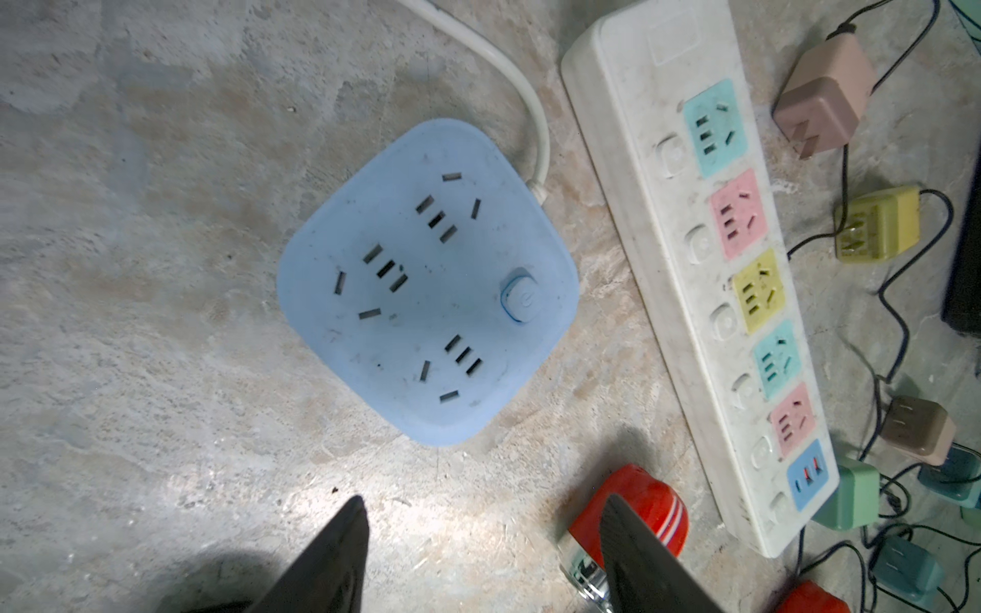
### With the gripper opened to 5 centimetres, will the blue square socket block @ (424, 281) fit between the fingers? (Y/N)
N

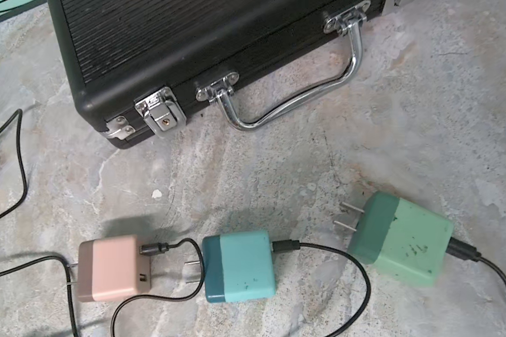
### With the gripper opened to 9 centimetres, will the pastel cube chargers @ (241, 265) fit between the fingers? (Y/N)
Y

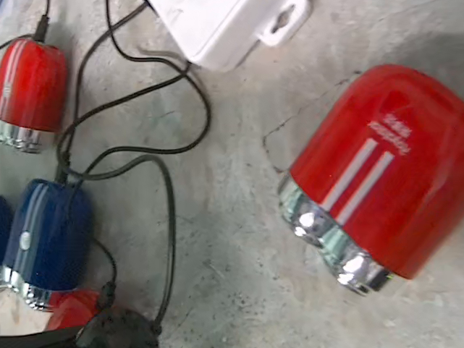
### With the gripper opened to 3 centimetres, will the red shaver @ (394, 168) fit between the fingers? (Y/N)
N

